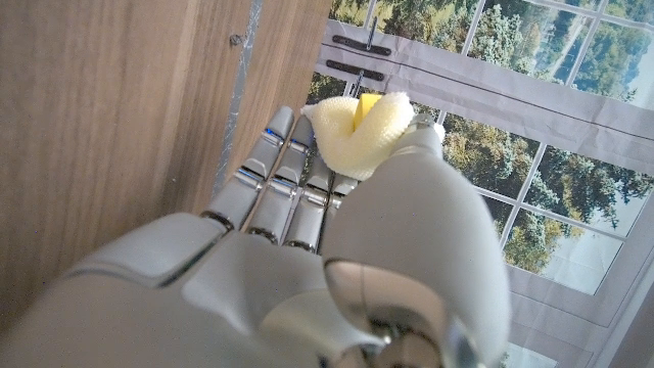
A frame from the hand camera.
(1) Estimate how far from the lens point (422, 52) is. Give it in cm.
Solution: 43.8
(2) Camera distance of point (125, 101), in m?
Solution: 0.134
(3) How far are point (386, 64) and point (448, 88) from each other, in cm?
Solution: 12.6
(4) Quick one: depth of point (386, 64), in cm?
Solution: 44.9
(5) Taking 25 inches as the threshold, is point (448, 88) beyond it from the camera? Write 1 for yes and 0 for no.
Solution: 0
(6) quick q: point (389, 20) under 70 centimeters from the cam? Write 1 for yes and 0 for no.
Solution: 1
